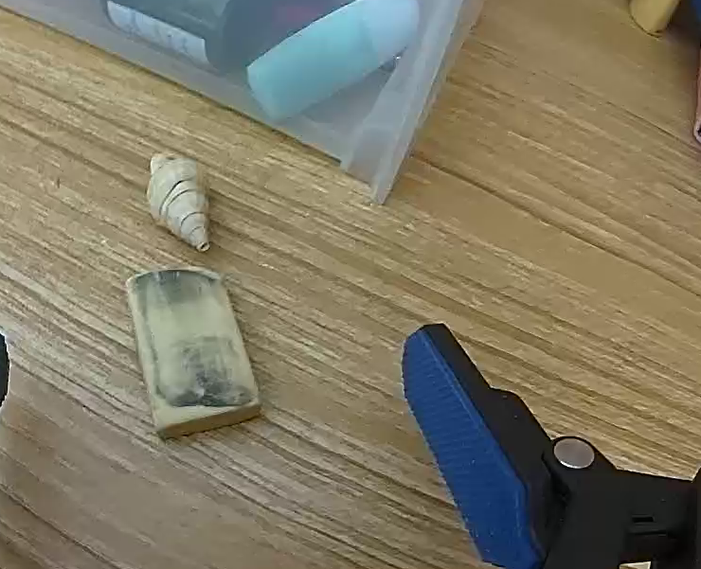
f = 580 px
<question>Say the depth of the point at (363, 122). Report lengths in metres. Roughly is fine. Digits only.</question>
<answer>0.16</answer>
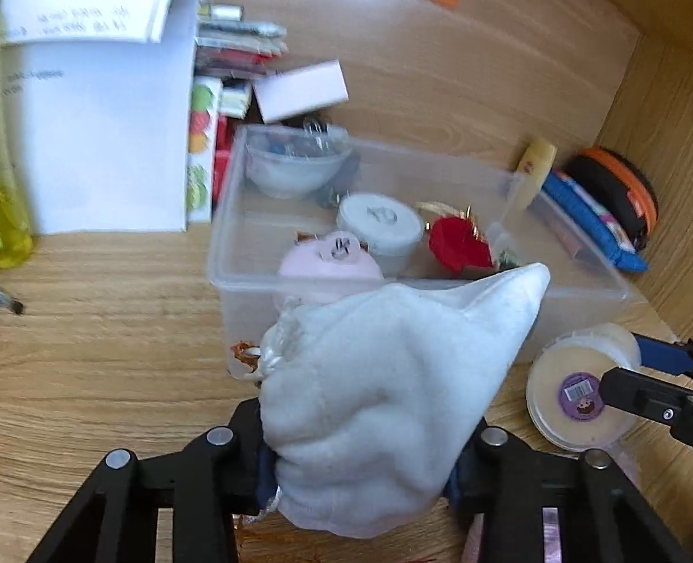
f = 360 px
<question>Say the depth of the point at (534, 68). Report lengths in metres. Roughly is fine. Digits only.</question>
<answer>0.33</answer>
